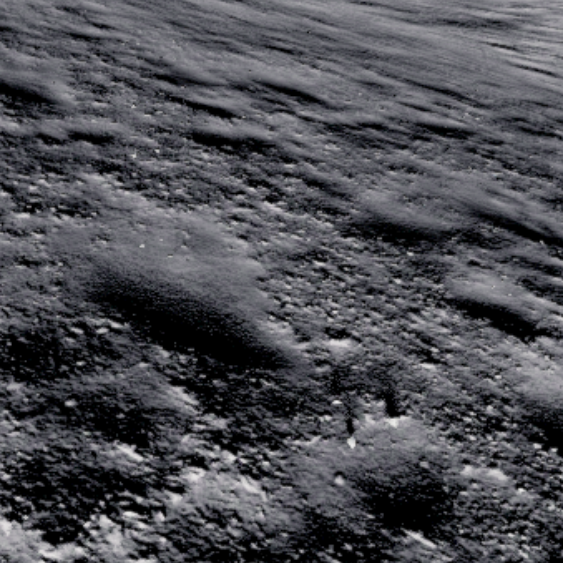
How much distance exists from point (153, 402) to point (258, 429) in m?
0.54

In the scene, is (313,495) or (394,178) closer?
(313,495)

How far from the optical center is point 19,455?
2.32 m

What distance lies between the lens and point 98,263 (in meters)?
3.47

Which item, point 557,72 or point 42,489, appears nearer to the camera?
point 42,489

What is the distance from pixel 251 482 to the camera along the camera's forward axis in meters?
2.55

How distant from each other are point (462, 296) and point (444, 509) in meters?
1.98

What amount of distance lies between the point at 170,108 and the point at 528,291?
4.29 meters

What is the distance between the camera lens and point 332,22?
49.5ft

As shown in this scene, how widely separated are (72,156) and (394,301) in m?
3.02

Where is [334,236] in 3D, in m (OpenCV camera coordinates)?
(0.44, -0.41, 4.60)

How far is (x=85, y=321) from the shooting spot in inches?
119

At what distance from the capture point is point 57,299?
3102mm

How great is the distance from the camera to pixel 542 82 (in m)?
13.8

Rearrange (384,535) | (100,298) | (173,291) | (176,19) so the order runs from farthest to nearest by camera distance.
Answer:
(176,19) > (173,291) > (100,298) > (384,535)

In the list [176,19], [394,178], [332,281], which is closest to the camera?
[332,281]

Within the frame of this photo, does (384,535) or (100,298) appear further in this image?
(100,298)

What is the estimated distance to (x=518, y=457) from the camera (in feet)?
10.4

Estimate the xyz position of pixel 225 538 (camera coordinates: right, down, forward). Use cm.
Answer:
(-24, 101, 232)

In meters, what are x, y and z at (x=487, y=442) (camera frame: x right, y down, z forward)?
(1.10, 0.84, 3.19)

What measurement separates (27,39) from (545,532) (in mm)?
8084

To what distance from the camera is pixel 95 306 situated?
3.14m

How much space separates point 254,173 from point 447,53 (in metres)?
11.7
